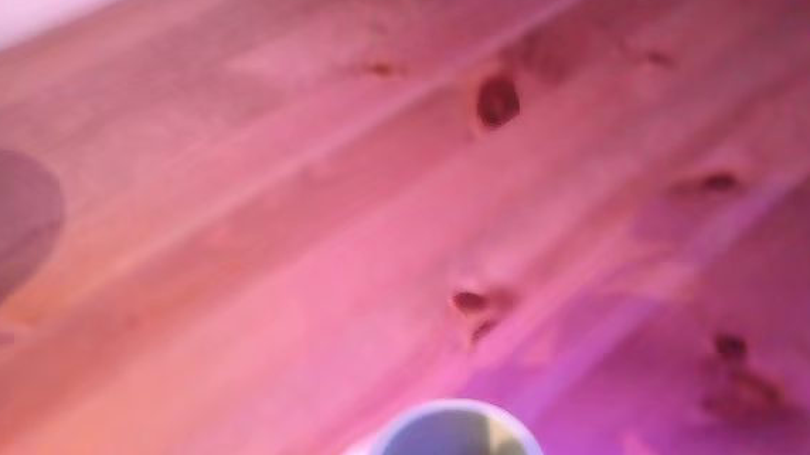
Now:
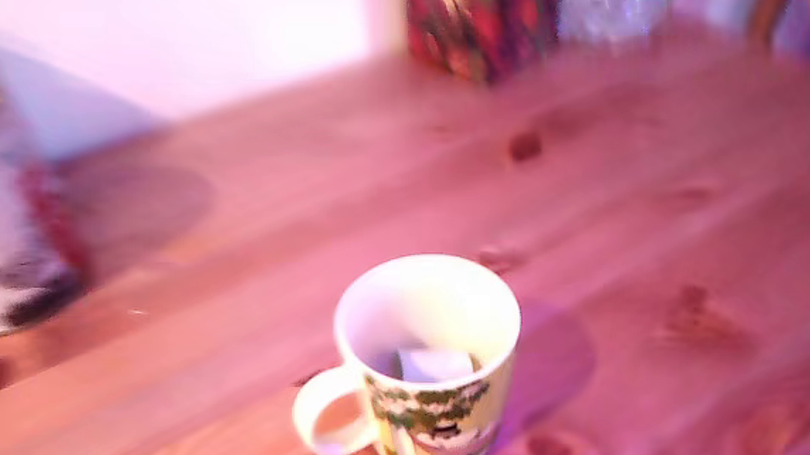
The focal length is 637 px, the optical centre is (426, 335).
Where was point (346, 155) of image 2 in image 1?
[252, 117]
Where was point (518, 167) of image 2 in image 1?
[493, 136]
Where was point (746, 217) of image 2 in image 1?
[783, 218]
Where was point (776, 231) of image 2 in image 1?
out of view
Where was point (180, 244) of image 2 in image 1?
[26, 293]
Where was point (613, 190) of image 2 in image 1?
[618, 176]
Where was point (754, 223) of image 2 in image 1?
[792, 227]
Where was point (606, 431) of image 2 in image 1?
out of view
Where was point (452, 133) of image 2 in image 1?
[397, 76]
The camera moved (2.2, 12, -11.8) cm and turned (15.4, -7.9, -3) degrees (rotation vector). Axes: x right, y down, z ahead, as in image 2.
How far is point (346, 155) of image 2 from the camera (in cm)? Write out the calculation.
Same point in image 1: (252, 117)
Lens distortion: small
Without the rotation = (252, 117) rotated by (-15.4, 7.9, 3) degrees = (357, 294)
Disparity in y = 294 - 155 = 139 px
Pixels from centre = 294 - 335 = -41 px
Depth = (focal length * move down - pixels from centre * move ahead) / disparity = (637 * 12 - (-41) * (-11.8)) / 139 = (7644 - 483.8) / 139 = 7160.2 / 139 = 51.5 cm
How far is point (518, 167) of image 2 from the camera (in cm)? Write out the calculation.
Same point in image 1: (493, 136)
Lens distortion: small
Without the rotation = (493, 136) rotated by (-15.4, 7.9, 3) degrees = (585, 317)
Disparity in y = 317 - 167 = 150 px
Pixels from centre = 317 - 335 = -18 px
Depth = (focal length * move down - pixels from centre * move ahead) / disparity = (637 * 12 - (-18) * (-11.8)) / 150 = (7644 - 212.4) / 150 = 7431.6 / 150 = 49.5 cm
